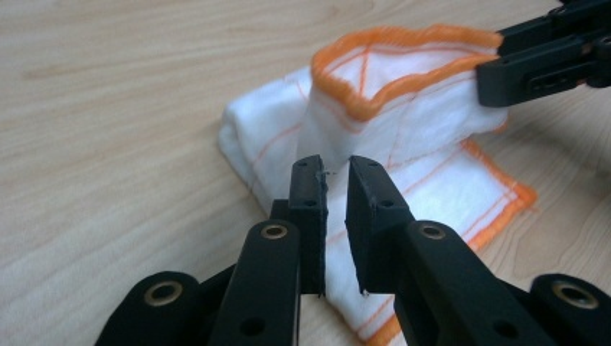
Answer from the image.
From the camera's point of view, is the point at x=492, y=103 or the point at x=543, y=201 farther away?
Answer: The point at x=543, y=201.
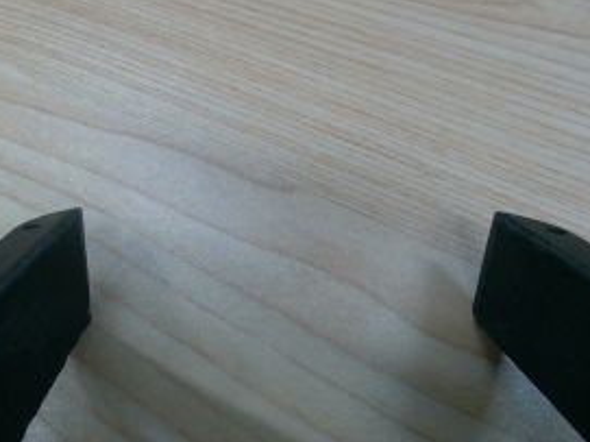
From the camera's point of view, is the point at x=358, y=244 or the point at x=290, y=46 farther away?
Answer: The point at x=290, y=46.
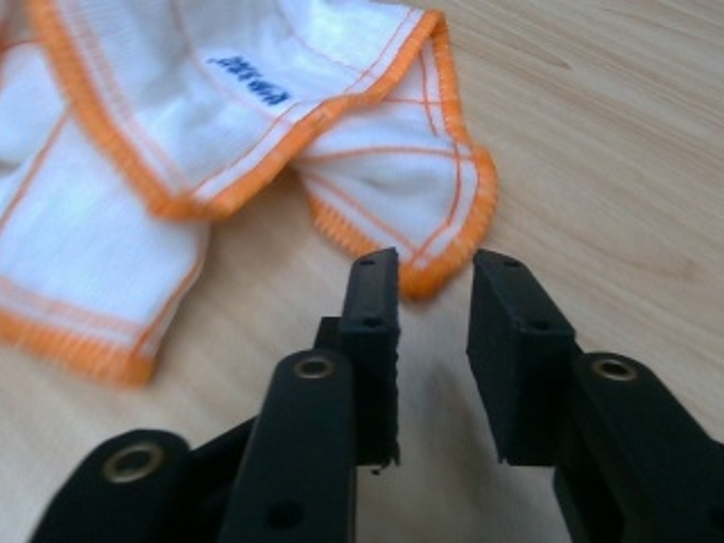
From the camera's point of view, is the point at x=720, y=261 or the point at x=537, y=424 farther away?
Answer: The point at x=720, y=261.
